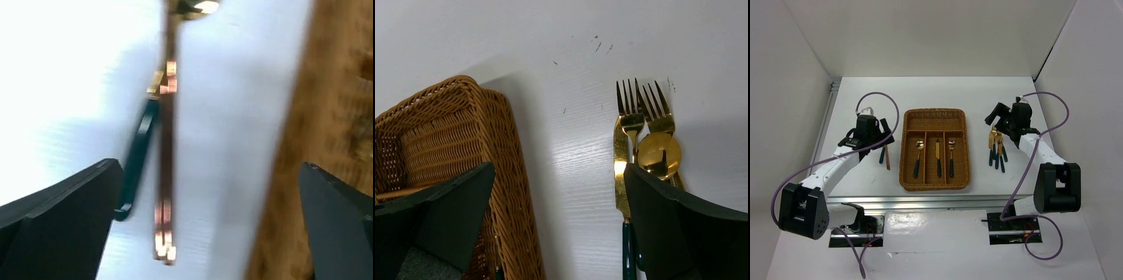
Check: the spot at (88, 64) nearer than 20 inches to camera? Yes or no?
yes
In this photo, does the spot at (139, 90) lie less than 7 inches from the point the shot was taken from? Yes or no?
no
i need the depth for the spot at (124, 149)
9.4 inches
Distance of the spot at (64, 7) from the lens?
8.6 inches
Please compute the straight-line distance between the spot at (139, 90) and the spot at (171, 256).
4.7 inches
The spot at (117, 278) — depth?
10.0 inches
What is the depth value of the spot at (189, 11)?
8.9 inches
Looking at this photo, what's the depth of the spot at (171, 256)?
10.2 inches
